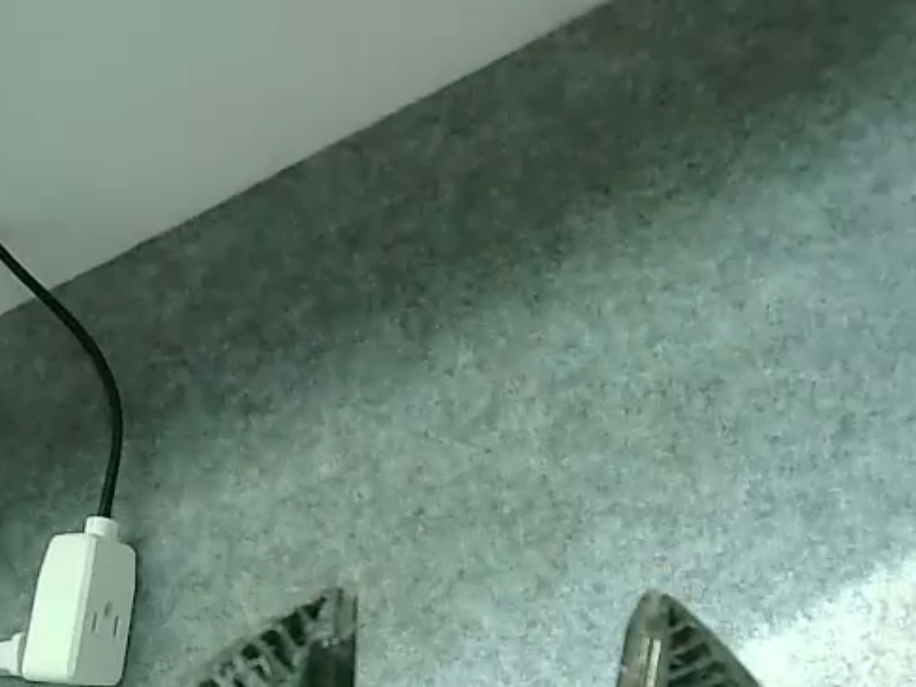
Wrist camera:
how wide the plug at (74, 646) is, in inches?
1.2
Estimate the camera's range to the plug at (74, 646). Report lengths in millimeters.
277
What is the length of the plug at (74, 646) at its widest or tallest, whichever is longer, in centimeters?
5.6
